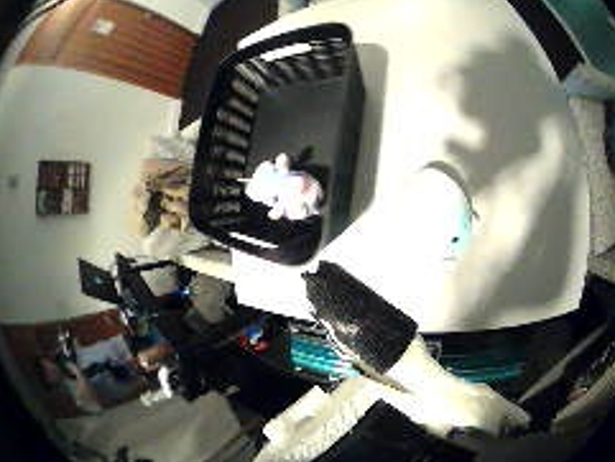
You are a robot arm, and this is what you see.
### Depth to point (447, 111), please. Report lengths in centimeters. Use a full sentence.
The depth of point (447, 111) is 23.1 centimeters.

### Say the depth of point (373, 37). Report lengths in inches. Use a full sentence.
Looking through the camera, point (373, 37) is about 10.2 inches away.

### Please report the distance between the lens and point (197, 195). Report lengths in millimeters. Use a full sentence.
Point (197, 195) lies at roughly 346 millimeters from the camera.

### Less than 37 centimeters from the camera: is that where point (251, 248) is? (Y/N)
Y.

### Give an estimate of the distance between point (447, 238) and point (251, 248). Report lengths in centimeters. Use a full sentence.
Going straight from point (447, 238) to point (251, 248) covers 26.8 centimeters.

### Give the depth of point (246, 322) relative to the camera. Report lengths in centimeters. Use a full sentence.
The range from the camera to point (246, 322) is 95.3 centimeters.

